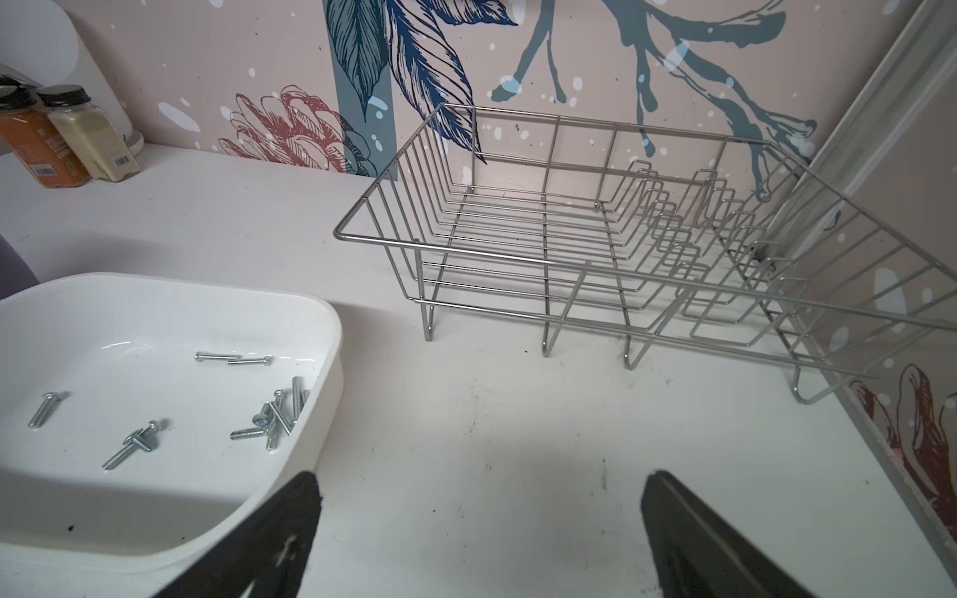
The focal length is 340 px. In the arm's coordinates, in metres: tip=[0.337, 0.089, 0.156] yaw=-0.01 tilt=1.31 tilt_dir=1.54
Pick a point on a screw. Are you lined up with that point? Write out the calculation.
Screw: at (264, 360)
Where the gripper would land if lowered vertically: (457, 594)
Gap right in the image ≈ -0.176 m
Gap up in the image ≈ 0.142 m
Image right, in the arm's axes = (cos(yaw), sin(yaw)) = (cos(-0.01), sin(-0.01)) = (1.000, -0.010)
Image up, in the arm's axes = (-sin(yaw), cos(yaw)) = (0.010, 1.000)
Move = gap right × image right + gap up × image up = -0.176 × (1.000, -0.010) + 0.142 × (0.010, 1.000) = (-0.175, 0.144) m
Target = tip + move = (0.337, 0.089) + (-0.175, 0.144) = (0.162, 0.233) m
Distance to move = √((-0.175)² + 0.144²) = 0.227 m
Lined up (within 0.02 m)? 0.227 ≥ 0.02, so no
